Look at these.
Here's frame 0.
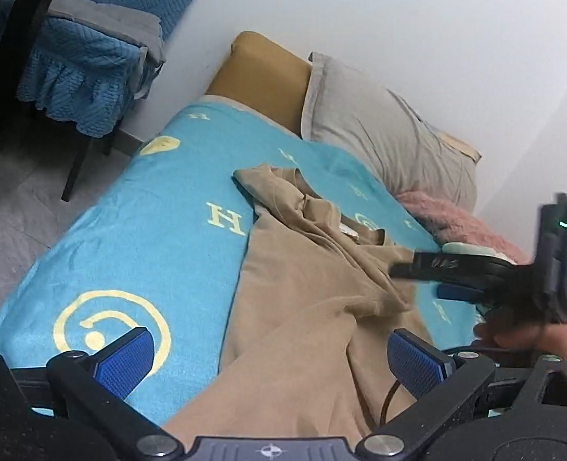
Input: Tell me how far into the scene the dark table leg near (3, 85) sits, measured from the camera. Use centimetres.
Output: It's 49.5 centimeters away.
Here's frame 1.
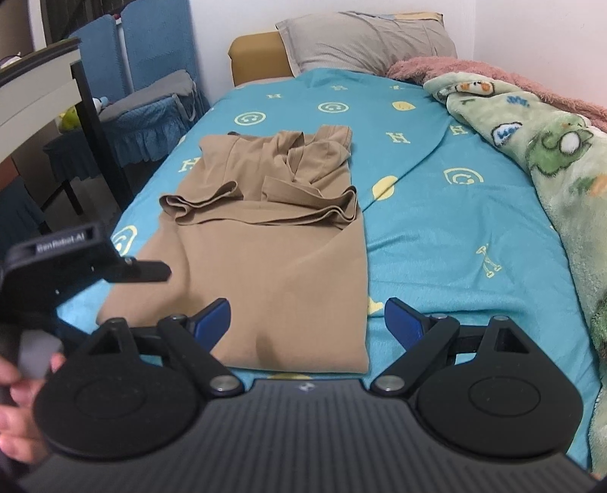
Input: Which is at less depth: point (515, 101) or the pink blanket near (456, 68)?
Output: The nearer one is point (515, 101).
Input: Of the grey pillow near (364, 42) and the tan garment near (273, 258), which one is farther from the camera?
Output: The grey pillow is further.
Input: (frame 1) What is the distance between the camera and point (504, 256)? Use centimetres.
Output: 30.2 centimeters.
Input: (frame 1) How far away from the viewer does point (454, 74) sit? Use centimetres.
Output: Close to 58.0 centimeters.
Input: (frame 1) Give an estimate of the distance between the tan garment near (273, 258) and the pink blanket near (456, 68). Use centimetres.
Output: They're about 76.4 centimeters apart.
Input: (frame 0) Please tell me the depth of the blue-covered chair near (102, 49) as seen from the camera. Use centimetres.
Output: About 70.0 centimeters.
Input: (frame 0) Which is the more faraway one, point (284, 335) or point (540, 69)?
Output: Point (540, 69) is farther.
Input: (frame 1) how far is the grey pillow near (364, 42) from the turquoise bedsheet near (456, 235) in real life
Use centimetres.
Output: Close to 85.7 centimeters.
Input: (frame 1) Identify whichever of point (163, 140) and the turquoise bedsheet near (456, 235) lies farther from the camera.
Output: That's point (163, 140).
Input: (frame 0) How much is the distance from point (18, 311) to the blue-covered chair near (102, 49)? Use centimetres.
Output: Straight line: 69.8 centimeters.
